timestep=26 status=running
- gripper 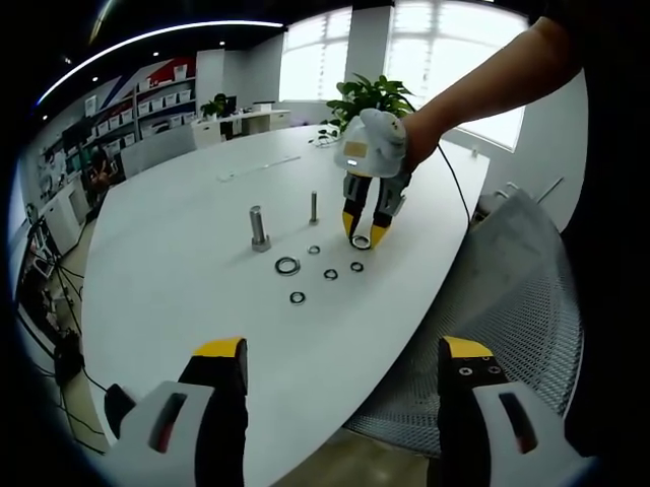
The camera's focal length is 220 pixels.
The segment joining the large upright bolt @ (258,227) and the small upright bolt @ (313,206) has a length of 10.8 cm.
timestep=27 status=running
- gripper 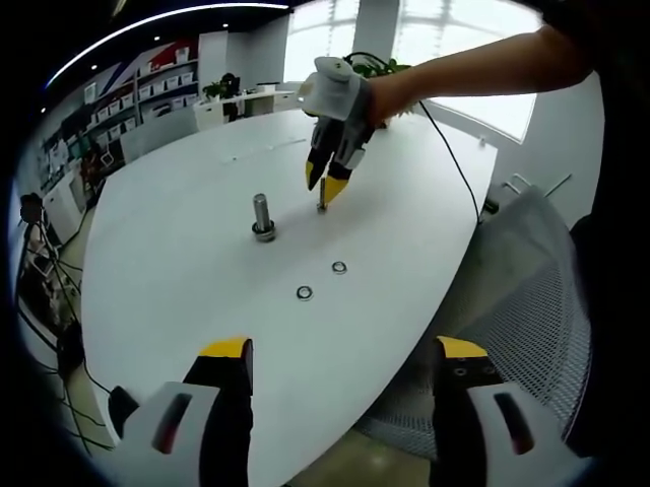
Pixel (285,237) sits 31.0 cm from the camera.
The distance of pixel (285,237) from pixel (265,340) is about 15.6 cm.
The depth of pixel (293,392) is 16.5 cm.
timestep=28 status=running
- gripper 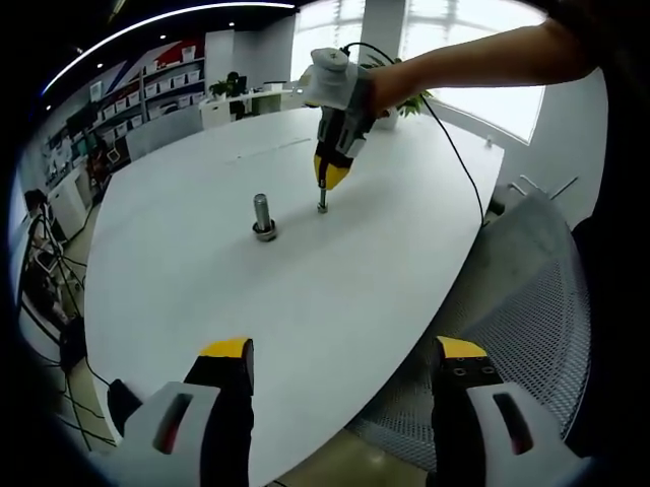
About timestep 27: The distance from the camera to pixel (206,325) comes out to 19.9 cm.
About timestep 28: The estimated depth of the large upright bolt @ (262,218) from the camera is 27.8 cm.
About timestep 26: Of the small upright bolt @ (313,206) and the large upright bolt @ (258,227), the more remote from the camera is the small upright bolt.
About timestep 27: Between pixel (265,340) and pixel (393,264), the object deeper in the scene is pixel (393,264).
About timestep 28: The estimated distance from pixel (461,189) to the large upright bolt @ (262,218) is 52.3 cm.
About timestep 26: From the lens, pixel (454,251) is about 35.8 cm away.
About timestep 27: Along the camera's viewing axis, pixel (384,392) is 17.5 cm out.
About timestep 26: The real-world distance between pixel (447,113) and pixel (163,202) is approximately 64.1 cm.
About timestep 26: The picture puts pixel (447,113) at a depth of 21.3 cm.
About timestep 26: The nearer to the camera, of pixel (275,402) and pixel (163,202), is pixel (275,402).
